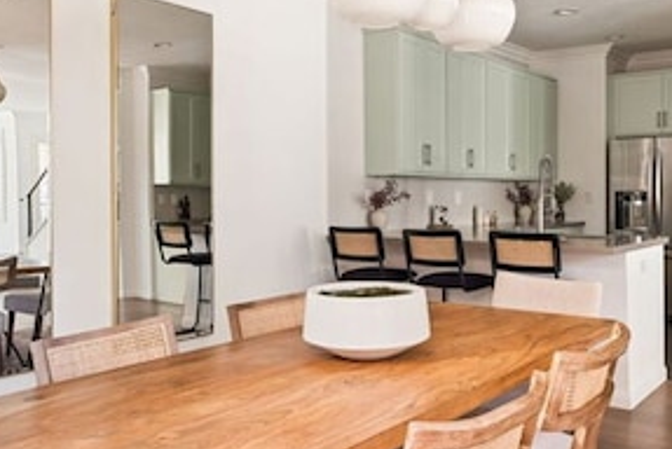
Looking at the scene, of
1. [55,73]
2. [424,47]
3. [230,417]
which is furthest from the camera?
[424,47]

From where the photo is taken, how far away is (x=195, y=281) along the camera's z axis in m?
3.91

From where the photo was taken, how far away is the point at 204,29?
387 centimetres

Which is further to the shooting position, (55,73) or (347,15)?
(55,73)

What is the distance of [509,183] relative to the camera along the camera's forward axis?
6.64 meters

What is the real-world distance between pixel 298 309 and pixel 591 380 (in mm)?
1253

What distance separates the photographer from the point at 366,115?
4.97 meters

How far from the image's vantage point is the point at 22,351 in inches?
130

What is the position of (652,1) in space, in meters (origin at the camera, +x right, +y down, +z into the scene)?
(2.34, -1.66, 5.04)

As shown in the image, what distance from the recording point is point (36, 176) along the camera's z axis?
3252 millimetres

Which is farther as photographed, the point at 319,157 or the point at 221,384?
the point at 319,157

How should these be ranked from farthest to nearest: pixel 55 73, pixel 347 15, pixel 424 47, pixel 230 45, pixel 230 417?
1. pixel 424 47
2. pixel 230 45
3. pixel 55 73
4. pixel 347 15
5. pixel 230 417

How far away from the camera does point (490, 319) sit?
8.61 ft

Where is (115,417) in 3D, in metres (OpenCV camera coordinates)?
(-0.46, 0.41, 1.59)

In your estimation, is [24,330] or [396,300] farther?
[24,330]

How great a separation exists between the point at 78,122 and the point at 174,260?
854 millimetres

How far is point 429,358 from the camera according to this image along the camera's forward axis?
205cm

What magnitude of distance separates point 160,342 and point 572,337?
1298 mm

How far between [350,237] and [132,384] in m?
2.54

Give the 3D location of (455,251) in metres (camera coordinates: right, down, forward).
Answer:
(0.68, 0.15, 3.99)

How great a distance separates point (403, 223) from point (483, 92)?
50.5 inches

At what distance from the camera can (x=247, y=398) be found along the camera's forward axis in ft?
5.56

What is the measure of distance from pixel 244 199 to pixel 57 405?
251cm
